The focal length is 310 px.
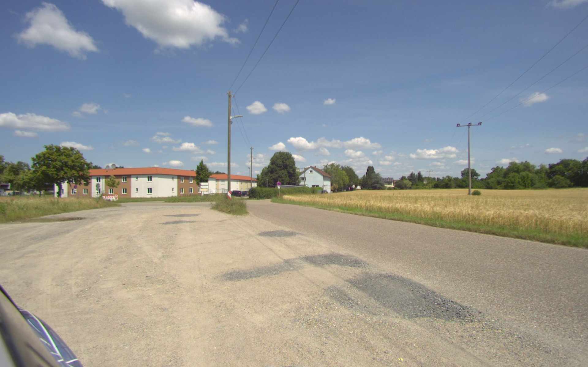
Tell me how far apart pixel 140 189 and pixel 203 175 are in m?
31.2

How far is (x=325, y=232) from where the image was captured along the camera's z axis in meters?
9.71

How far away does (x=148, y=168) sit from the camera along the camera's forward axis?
2980 inches

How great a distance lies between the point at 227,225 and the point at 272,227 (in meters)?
2.60

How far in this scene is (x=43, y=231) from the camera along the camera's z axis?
12553 millimetres

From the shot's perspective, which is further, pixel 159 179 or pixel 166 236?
pixel 159 179

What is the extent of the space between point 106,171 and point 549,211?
88344 mm

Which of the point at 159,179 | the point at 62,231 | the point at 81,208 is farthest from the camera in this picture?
the point at 159,179

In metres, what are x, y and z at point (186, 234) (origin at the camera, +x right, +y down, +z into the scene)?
(-3.58, 1.75, 10.67)

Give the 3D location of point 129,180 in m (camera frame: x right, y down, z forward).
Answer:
(-38.33, -0.38, 73.10)

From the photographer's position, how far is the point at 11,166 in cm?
5630

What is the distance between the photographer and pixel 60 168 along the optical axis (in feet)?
166

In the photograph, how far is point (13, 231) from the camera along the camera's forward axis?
12.6 m

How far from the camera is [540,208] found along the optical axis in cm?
1084

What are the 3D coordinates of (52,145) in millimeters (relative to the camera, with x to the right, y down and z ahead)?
(-41091, -6172, 52895)

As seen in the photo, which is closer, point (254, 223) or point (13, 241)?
point (13, 241)

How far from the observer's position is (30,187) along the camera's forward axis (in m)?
55.6

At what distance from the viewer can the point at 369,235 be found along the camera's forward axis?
8926mm

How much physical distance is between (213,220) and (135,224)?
3.51 m

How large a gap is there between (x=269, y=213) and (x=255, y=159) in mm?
38608

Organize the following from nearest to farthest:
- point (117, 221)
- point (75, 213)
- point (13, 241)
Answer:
point (13, 241) → point (117, 221) → point (75, 213)

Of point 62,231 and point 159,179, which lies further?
point 159,179

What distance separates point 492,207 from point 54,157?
200ft
